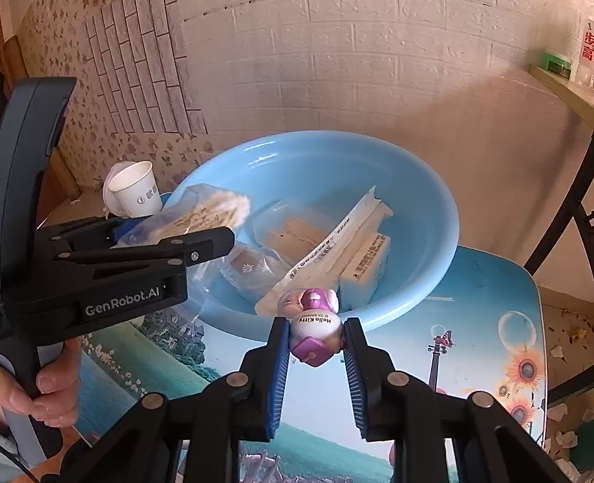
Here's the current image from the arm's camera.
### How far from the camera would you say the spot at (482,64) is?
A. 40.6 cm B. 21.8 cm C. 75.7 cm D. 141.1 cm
A. 40.6 cm

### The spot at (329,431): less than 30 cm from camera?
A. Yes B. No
A. Yes

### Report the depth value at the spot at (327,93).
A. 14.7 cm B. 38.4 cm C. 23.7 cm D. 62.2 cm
D. 62.2 cm

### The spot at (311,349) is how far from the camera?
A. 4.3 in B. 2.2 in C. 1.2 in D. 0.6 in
A. 4.3 in

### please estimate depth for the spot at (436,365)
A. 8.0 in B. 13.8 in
A. 8.0 in

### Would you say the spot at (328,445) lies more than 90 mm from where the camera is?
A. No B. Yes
B. Yes

